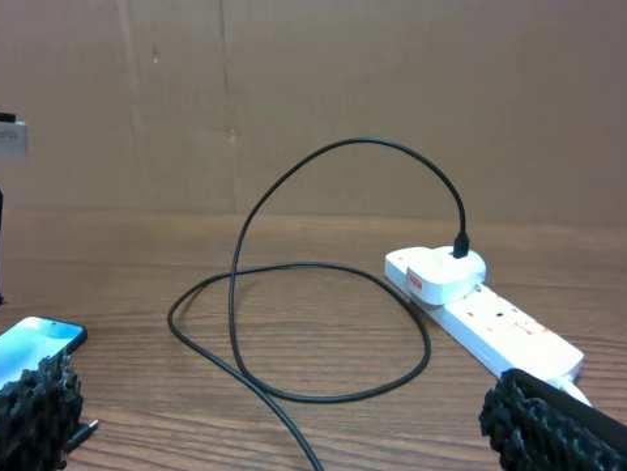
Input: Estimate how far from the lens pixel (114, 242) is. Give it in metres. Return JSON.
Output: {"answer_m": 0.56}
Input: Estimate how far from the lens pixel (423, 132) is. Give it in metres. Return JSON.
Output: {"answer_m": 0.57}
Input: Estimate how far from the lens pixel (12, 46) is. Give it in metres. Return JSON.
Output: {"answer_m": 0.57}
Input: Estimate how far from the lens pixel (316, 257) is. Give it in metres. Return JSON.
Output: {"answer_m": 0.52}
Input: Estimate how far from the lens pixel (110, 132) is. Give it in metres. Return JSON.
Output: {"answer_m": 0.61}
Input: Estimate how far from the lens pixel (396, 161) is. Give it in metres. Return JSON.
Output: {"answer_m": 0.59}
